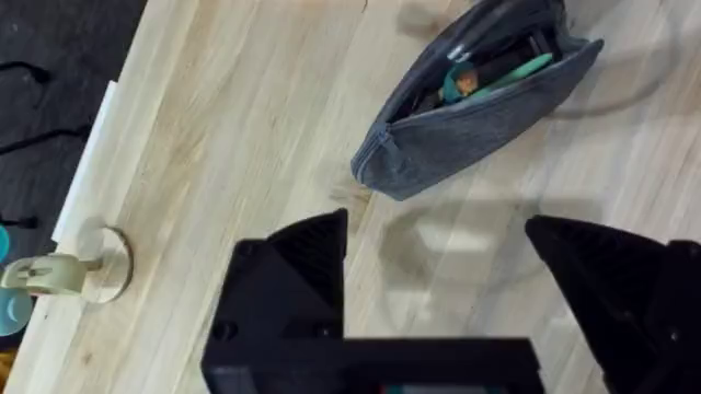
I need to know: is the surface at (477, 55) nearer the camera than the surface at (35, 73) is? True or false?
True
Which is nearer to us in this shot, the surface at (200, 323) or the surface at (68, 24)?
The surface at (200, 323), I think.
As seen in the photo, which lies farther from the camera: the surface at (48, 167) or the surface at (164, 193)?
The surface at (48, 167) is the farther one.
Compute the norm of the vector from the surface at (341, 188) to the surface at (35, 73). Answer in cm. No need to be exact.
209 centimeters or so.
